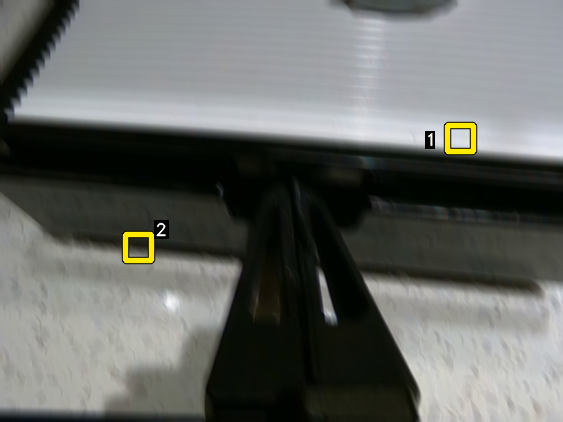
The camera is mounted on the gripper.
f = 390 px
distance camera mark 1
0.12 meters
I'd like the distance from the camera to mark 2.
0.17 meters
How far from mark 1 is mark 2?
0.14 meters
